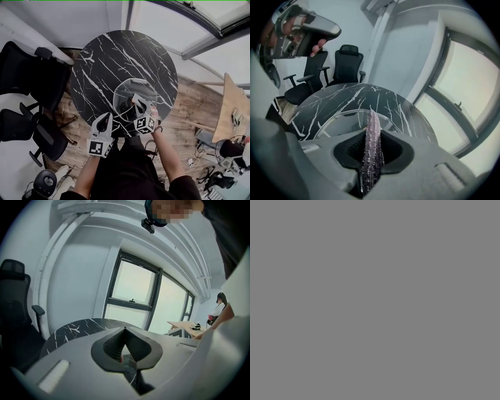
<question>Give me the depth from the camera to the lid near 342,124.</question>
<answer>The camera is separated from the lid near 342,124 by 18.5 cm.</answer>
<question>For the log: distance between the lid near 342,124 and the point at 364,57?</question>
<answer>Between the lid near 342,124 and the point at 364,57, the distance is 120.6 cm.</answer>
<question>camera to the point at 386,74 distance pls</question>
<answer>The image puts the point at 386,74 at a depth of 79.6 cm.</answer>
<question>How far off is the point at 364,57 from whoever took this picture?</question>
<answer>The estimated depth of the point at 364,57 from the camera is 97.4 cm.</answer>
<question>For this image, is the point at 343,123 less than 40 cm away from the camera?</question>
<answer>Yes.</answer>
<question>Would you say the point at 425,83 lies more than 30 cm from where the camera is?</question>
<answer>Yes.</answer>
